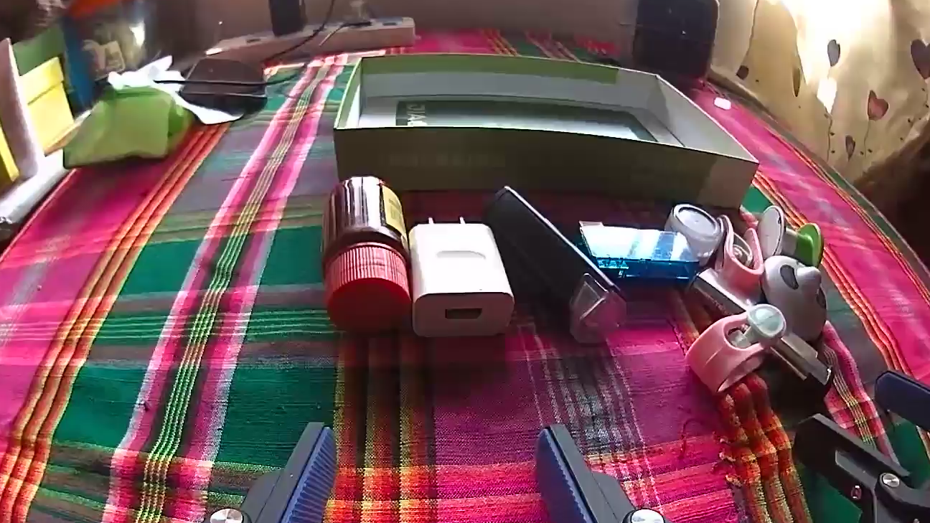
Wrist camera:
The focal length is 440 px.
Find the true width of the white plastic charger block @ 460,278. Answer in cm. approx. 3.1 cm
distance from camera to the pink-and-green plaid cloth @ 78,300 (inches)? approx. 6.4 in
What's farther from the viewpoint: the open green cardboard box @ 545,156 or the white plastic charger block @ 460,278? the open green cardboard box
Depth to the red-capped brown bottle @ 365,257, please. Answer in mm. approx. 136 mm
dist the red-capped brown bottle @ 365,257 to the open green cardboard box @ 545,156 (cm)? approx. 11.3 cm
